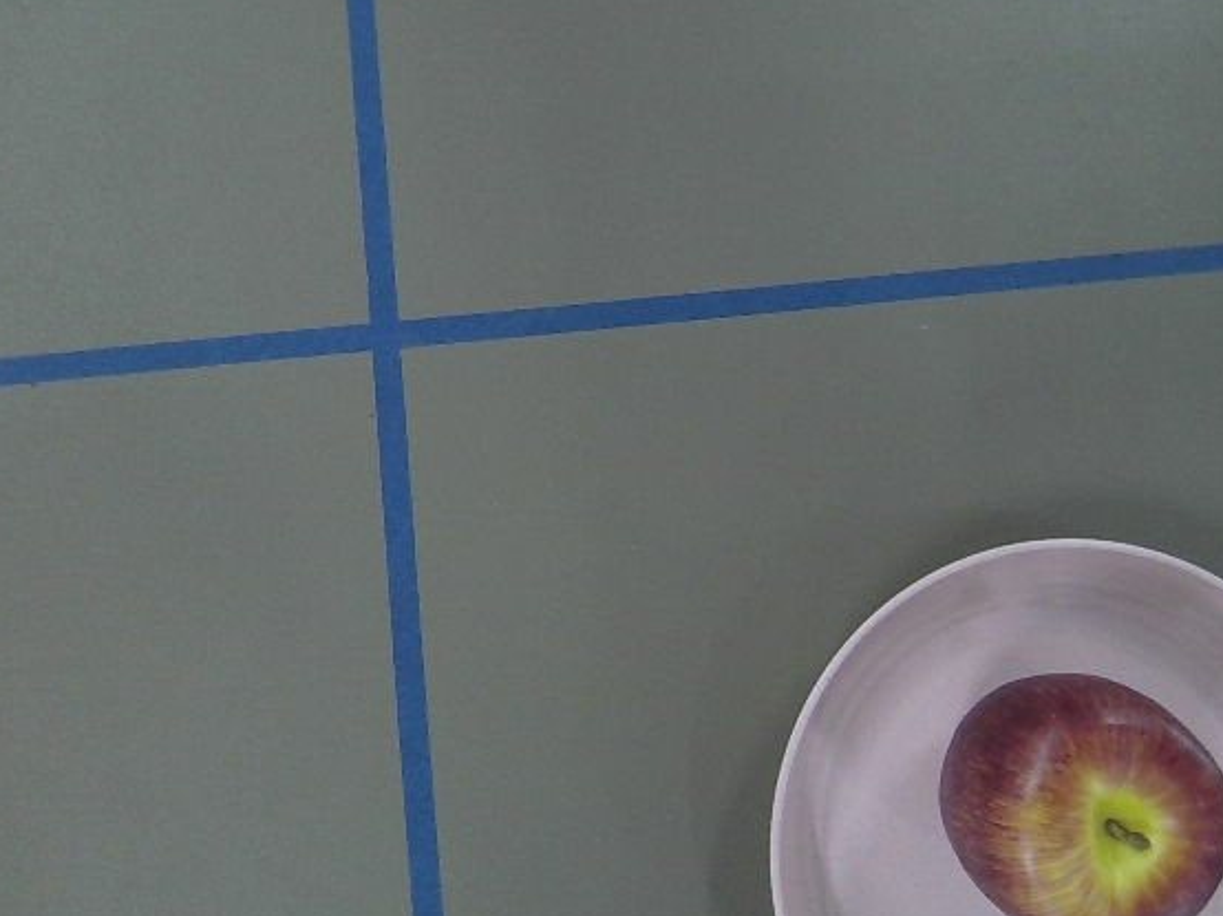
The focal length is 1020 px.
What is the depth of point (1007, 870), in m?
0.29
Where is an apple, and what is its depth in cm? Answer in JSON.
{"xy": [1085, 802], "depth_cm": 28.9}
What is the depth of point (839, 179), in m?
0.39
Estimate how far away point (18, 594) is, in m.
0.36
